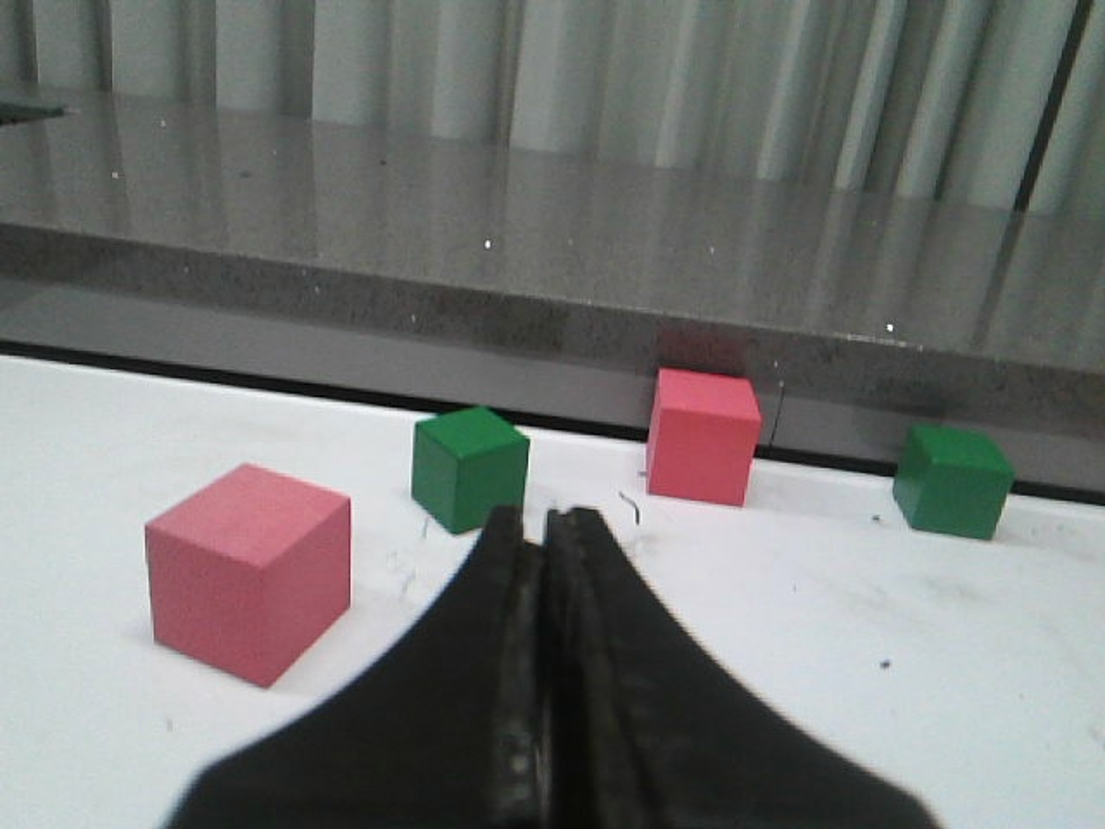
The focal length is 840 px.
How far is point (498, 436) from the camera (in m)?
0.47
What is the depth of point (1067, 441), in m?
0.56
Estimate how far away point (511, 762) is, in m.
0.06
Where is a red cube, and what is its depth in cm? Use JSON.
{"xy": [247, 560], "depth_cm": 33.0}
